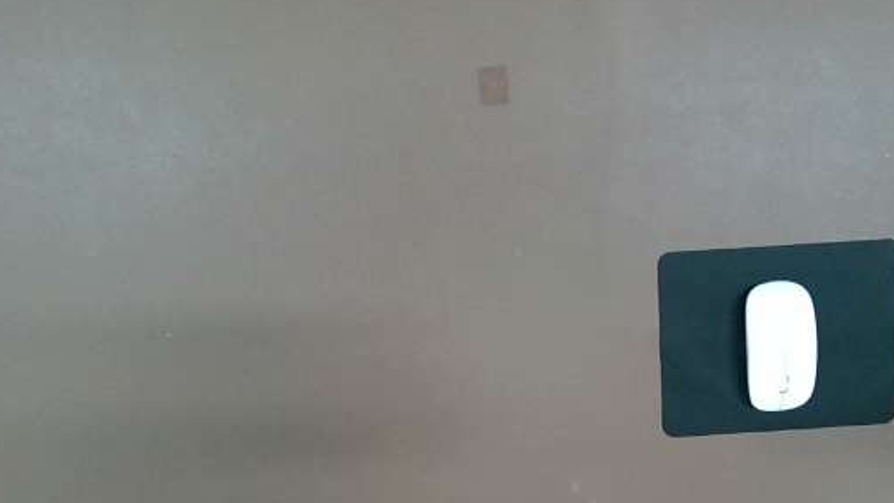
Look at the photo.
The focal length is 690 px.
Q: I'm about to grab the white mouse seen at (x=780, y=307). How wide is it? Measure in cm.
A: 5.9
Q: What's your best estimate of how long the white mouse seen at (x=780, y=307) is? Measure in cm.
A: 10.9
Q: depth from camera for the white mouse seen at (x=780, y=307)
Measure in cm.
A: 56.7
